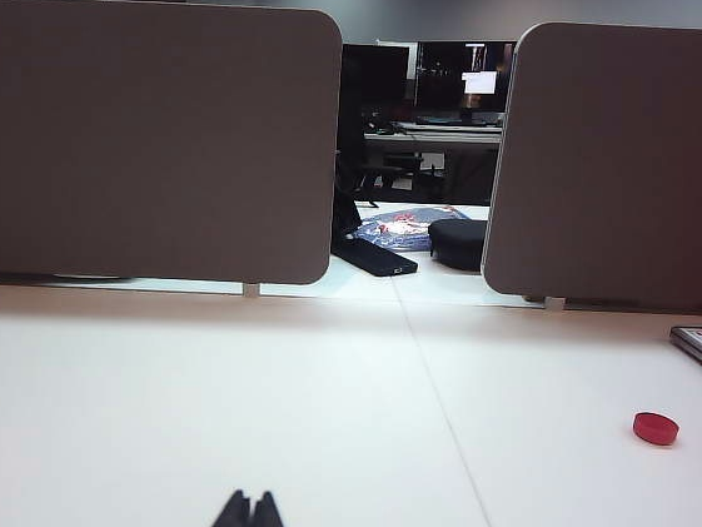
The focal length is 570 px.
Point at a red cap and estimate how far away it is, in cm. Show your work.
Pixel: (655, 429)
Edges: (651, 443), (659, 414)
Span in pixels = √((659 − 651)² + (443 − 414)²) = 30 px
Real span ≈ 2.6 cm
Depth = focal length × real span / span in pixels = 570 × 2.6 / 30 = 49.4 cm
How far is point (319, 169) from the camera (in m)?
0.663
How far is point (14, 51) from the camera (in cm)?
62.6
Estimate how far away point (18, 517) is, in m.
0.359
